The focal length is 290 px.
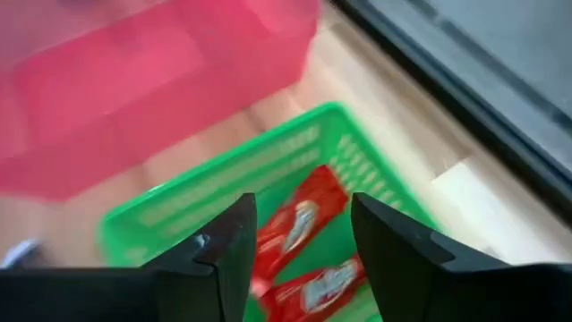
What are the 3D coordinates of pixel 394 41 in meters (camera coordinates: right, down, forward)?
(0.095, -0.105, 0.254)

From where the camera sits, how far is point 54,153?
172mm

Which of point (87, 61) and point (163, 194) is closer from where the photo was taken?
point (163, 194)

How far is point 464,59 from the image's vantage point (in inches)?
9.99

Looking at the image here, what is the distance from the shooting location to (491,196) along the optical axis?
208 millimetres

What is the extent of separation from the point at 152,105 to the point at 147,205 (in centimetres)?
6.6

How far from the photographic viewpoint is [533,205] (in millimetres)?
203

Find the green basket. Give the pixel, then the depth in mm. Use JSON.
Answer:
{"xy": [215, 201], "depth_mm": 187}

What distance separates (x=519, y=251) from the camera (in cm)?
19.1

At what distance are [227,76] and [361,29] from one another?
0.156 metres

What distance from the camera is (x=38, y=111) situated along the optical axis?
0.250m

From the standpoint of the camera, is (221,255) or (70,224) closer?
(221,255)

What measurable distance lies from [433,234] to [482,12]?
0.312m

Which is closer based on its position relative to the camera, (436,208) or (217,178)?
(217,178)

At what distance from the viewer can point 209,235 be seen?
71mm

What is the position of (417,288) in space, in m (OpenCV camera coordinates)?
(0.030, 0.029, 0.066)

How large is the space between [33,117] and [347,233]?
0.278 m

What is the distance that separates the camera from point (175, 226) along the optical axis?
18.5cm
